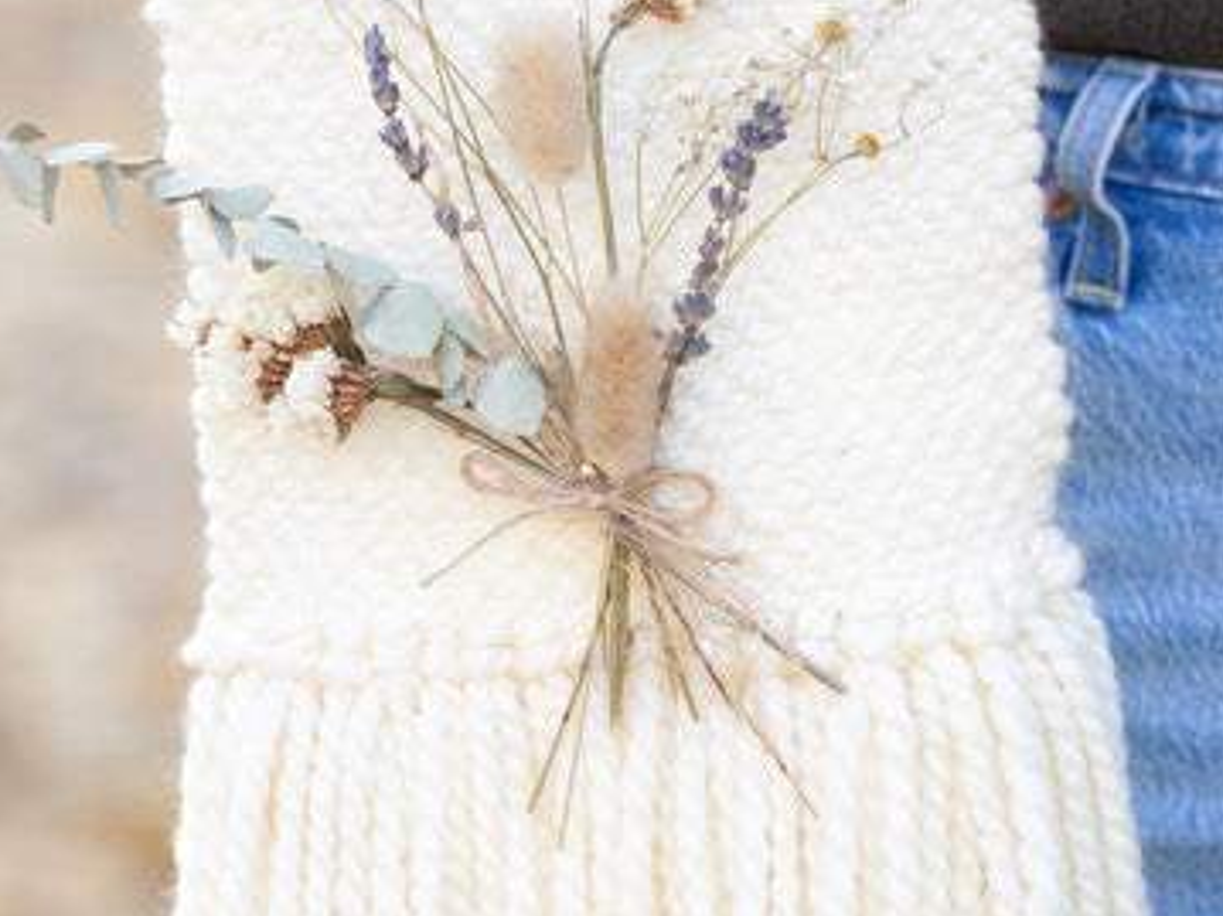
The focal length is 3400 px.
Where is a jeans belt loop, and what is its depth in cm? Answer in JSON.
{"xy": [1091, 182], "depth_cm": 79.7}
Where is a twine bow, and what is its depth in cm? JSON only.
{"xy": [628, 563], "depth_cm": 73.7}
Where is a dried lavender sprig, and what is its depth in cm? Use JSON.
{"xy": [720, 229], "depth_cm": 73.1}
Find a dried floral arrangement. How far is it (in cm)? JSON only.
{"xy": [526, 284], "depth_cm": 74.4}
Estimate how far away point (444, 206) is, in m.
0.732
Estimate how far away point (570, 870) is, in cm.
73.7
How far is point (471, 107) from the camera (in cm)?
74.6
